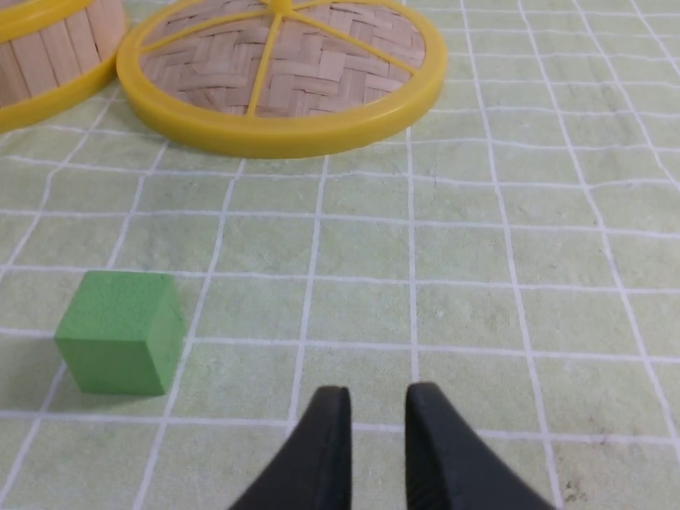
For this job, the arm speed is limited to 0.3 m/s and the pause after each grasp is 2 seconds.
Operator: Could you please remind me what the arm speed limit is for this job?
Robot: 0.3 m/s
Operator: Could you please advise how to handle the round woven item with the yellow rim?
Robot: Lift it gently and keep it level.
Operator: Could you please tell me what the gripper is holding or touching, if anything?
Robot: The gripper does not appear to be holding anything, as the space between its dark fingers is empty.
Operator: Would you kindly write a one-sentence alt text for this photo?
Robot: A green cube and woven items with yellow rims sit on a pale green surface with a white grid, with two dark gripper fingers at the bottom.
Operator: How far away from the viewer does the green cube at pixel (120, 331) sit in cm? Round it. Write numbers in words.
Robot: twenty-three centimetres
